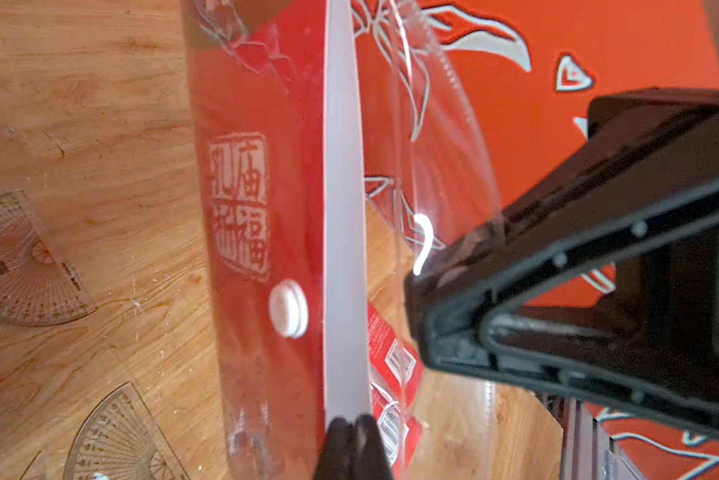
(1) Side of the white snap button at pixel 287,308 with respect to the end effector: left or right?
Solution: My answer: left.
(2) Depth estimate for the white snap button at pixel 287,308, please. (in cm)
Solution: Approximately 10.5 centimeters.
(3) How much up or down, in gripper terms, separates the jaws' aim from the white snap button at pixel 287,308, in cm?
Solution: You need 1.8 centimeters up.
